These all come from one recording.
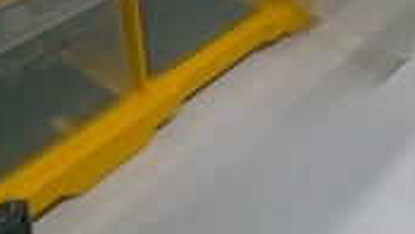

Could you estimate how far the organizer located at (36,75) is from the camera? 0.235 meters
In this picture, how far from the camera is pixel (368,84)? 0.331 meters
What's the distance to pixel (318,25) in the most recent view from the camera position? 0.381 meters
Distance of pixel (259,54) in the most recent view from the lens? 0.355 meters
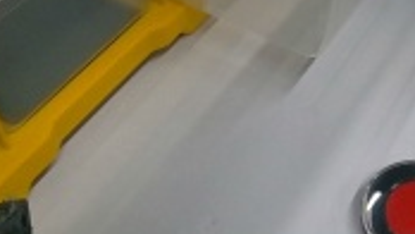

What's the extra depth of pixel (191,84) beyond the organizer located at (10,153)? 0.060 meters
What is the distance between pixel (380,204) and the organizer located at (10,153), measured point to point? 0.170 meters
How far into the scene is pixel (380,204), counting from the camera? 0.231 meters
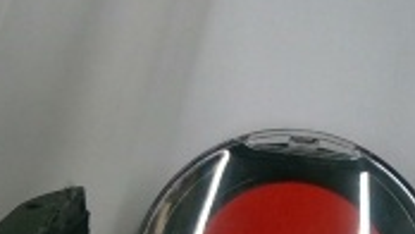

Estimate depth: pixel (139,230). 0.113 meters
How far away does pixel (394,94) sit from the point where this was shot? 0.121 meters
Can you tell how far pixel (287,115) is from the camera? 0.121 meters
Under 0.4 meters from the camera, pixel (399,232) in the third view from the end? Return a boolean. true
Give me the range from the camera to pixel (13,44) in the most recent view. 0.133 meters
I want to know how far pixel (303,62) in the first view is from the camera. 0.348 meters
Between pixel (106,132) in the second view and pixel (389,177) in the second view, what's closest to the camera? pixel (389,177) in the second view
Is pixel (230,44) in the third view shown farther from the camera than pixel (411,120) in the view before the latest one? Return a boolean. false
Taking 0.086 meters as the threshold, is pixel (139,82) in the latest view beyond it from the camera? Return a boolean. true
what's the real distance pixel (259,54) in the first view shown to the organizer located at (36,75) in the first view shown 0.164 meters
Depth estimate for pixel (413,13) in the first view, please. 0.293 meters
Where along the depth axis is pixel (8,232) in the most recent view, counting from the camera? 0.076 meters
